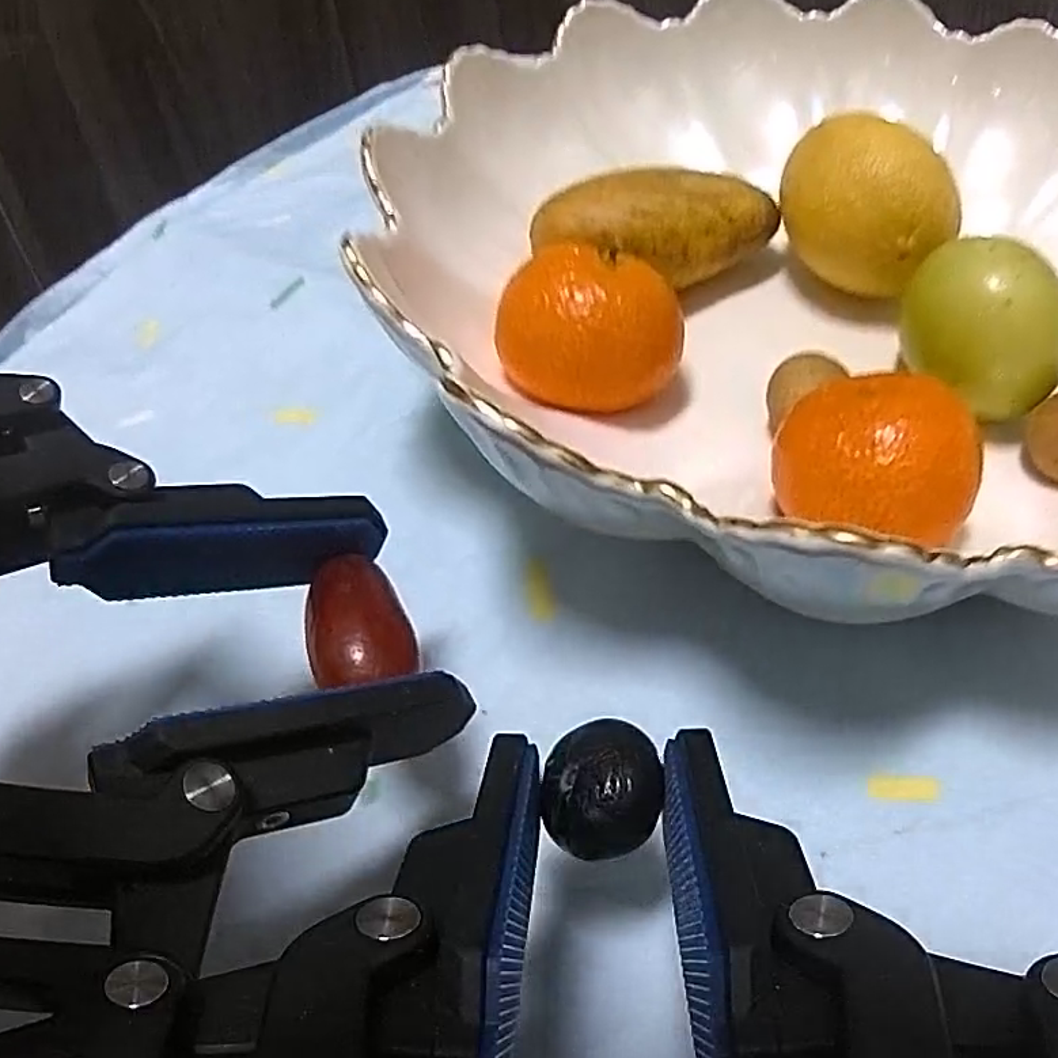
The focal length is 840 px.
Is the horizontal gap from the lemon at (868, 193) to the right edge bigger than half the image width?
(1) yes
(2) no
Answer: 2
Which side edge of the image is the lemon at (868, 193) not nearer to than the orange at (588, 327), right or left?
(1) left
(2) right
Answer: 1
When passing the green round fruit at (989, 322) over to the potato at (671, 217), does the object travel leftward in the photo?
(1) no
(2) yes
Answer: 2
